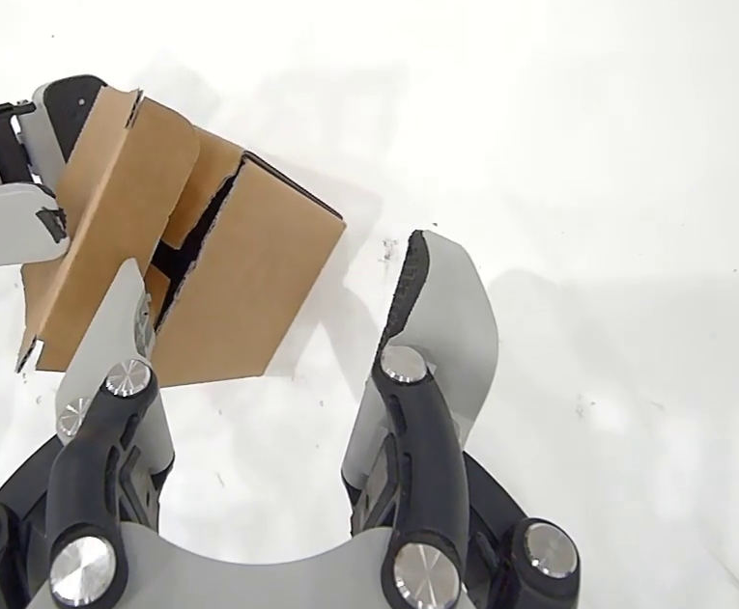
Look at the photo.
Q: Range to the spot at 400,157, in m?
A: 0.196 m.
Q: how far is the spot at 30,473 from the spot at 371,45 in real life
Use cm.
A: 20.6 cm.
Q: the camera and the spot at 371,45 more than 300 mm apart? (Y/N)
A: N.
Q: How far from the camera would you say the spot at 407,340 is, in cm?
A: 9.0 cm.
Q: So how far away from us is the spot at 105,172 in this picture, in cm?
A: 11.0 cm.
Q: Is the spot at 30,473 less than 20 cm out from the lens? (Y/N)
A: Y.
